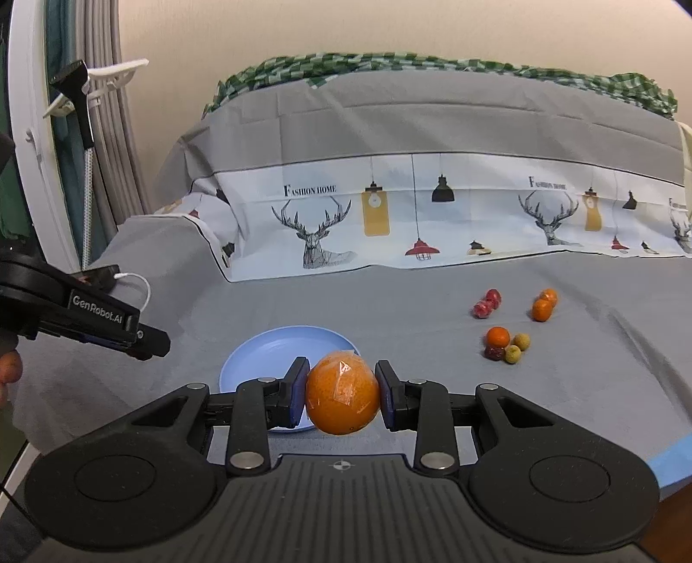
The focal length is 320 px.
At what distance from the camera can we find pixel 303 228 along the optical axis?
0.773 m

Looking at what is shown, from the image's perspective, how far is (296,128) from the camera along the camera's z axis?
0.715 m

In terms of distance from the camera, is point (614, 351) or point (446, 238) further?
point (446, 238)

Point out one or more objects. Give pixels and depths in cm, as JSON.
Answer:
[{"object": "plate", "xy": [268, 351], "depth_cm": 48.3}]

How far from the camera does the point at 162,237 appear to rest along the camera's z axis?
1.768 ft

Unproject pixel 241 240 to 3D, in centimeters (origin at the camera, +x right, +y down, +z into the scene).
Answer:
(-24.9, -12.0, 75.4)

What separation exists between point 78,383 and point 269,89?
77.4 centimetres

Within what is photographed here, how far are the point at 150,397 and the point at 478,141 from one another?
2.743 feet

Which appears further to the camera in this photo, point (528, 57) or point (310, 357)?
point (528, 57)

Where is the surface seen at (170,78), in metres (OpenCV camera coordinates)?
(-0.577, -0.704, 0.791)

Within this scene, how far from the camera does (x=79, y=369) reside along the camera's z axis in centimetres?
29.3

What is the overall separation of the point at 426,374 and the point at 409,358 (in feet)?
0.131

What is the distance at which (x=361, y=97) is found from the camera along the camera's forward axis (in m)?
0.678

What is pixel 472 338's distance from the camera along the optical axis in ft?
1.570

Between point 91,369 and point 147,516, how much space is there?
403 millimetres

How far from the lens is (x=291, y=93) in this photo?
69.5 cm

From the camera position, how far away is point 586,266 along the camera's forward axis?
596 millimetres

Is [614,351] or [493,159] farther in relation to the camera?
[493,159]
